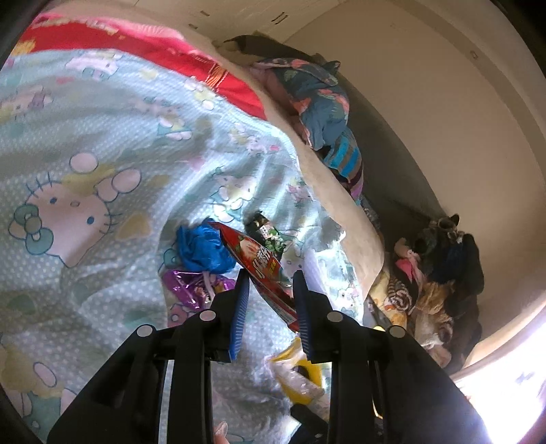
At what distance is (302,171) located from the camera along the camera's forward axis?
736 mm

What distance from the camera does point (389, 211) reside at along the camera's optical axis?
1.474 m

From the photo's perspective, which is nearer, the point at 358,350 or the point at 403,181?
the point at 358,350

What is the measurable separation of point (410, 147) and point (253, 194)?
6.190 ft

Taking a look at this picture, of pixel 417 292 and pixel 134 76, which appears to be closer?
pixel 134 76

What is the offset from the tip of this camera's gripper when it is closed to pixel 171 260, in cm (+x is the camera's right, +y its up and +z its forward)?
(-9.2, 0.2, 4.7)

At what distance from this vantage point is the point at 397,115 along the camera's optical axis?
5.099 feet

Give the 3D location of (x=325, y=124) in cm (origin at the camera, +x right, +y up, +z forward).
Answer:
(27.5, 51.3, 96.4)

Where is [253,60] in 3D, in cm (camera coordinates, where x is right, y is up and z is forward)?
(-12.3, 111.4, 109.5)

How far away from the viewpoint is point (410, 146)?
1.526 m

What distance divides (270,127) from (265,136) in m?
0.037

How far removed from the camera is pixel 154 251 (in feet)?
0.479

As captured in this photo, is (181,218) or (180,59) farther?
(180,59)

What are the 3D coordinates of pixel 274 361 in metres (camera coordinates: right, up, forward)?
(0.002, -0.100, 0.131)

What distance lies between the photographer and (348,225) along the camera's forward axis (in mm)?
810

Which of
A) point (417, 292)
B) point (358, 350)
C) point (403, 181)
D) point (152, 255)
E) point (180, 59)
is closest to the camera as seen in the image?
point (358, 350)

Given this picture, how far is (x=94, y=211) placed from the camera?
12.9 centimetres

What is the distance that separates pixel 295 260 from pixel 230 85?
1.626 feet

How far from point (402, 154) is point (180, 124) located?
1772 millimetres

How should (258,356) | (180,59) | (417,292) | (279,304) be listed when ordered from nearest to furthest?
(279,304) → (258,356) → (180,59) → (417,292)

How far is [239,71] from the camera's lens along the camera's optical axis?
990 millimetres

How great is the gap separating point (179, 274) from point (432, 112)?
2.316 m

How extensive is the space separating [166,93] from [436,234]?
1446 millimetres

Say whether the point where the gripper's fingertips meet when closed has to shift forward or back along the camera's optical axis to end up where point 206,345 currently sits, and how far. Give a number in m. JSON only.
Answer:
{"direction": "back", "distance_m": 0.064}

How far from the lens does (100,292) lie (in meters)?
0.103

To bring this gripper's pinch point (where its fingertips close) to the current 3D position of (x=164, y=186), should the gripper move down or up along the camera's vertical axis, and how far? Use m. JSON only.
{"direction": "up", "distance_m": 0.072}

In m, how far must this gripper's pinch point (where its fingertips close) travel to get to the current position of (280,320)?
0.137
